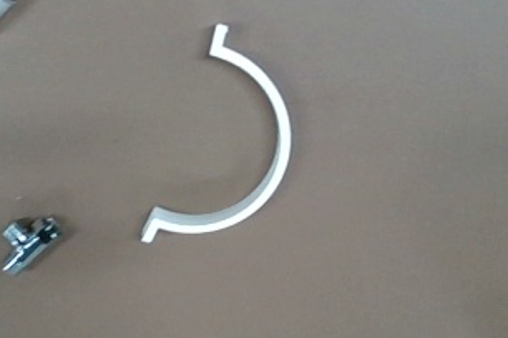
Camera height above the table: 53.9cm
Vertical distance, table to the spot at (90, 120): 0.0cm
